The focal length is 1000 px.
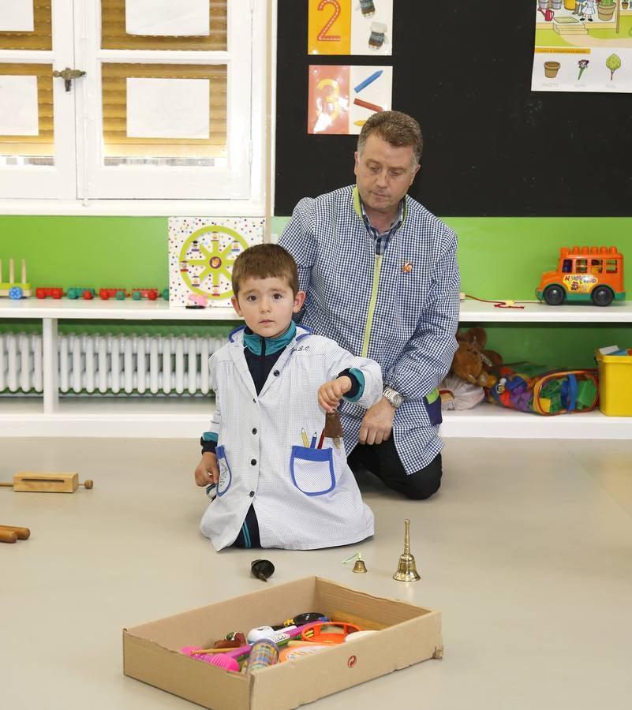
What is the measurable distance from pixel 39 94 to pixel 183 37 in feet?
2.23

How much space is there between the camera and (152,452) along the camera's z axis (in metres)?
3.72

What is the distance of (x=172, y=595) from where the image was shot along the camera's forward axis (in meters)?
2.25

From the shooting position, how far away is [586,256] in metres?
4.27

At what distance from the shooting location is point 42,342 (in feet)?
13.9

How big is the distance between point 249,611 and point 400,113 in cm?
156

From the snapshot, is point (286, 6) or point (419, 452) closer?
point (419, 452)

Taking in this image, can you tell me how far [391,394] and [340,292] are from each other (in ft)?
1.23

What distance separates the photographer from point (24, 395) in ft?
14.5

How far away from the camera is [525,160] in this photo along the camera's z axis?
441 centimetres

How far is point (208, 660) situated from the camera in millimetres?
1776

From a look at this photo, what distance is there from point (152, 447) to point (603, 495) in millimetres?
1658

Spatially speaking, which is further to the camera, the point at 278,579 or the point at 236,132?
the point at 236,132

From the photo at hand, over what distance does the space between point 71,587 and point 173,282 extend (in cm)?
202

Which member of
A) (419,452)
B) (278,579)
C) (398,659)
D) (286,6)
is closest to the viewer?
(398,659)

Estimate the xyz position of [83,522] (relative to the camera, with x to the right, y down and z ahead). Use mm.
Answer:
(-653, 470, 2809)

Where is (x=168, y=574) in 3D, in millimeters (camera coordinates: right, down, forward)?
(-352, 524, 2389)

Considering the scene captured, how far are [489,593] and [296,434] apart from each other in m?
0.62

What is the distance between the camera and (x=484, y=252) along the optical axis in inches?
176

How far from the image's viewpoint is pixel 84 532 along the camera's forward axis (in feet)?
8.91

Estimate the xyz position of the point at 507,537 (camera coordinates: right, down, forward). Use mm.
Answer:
(522, 497, 2727)

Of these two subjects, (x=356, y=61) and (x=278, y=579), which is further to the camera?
(x=356, y=61)

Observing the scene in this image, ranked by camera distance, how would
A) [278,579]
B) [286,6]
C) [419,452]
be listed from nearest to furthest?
[278,579] < [419,452] < [286,6]
